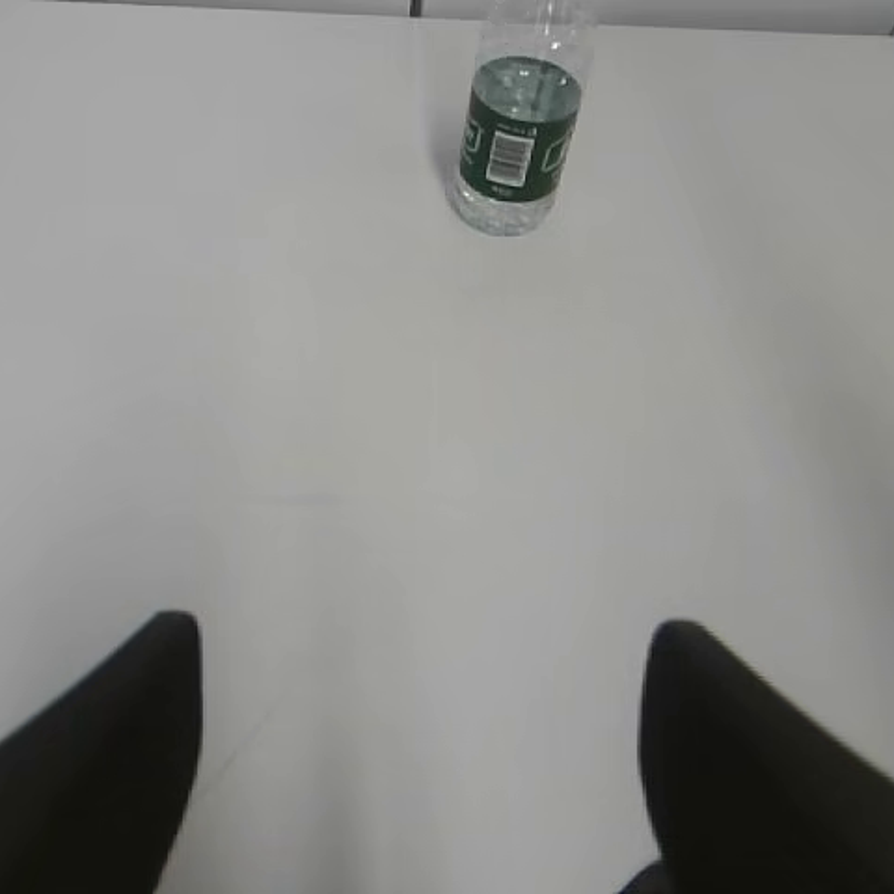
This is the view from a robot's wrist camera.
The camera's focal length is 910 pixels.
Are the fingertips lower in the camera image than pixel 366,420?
yes
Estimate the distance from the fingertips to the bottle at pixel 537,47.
approximately 0.397 m
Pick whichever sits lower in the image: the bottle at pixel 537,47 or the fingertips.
the fingertips
